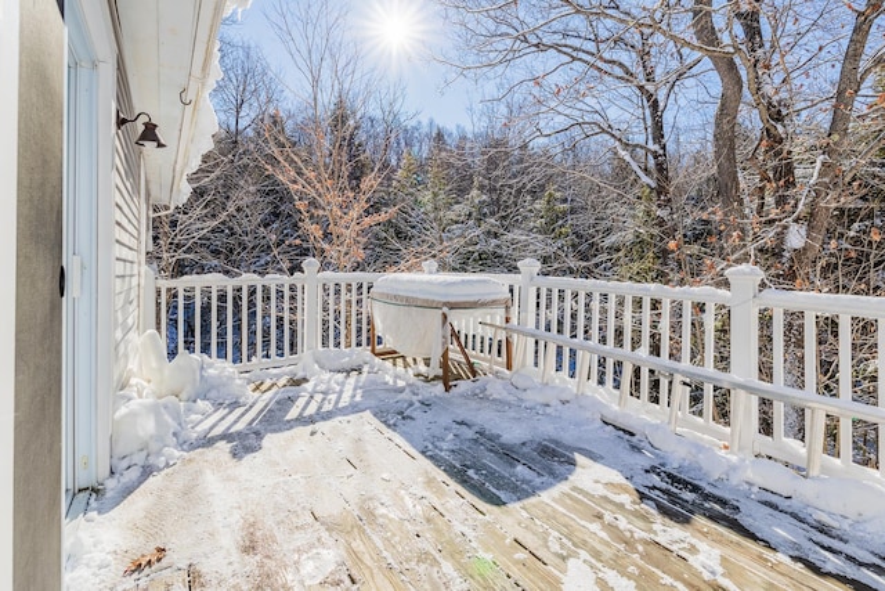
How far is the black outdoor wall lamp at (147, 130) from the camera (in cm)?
305.5
